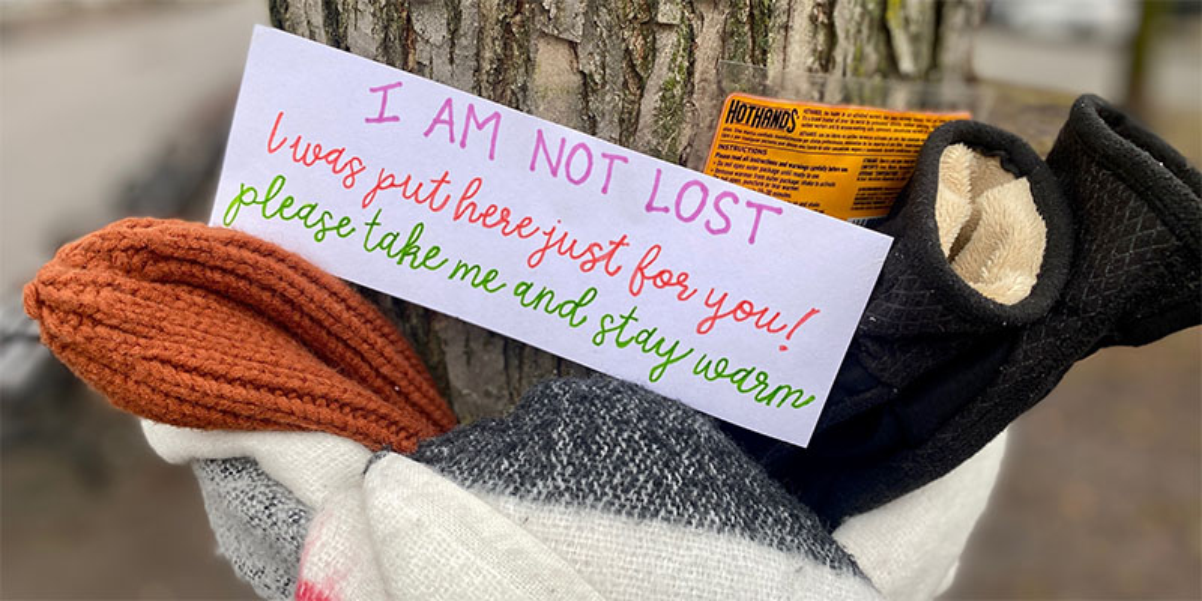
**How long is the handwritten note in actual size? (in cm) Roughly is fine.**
27 centimeters.

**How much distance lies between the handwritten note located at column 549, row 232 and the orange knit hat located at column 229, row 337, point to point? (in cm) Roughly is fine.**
14 centimeters.

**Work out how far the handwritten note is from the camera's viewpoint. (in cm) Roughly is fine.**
42 centimeters.

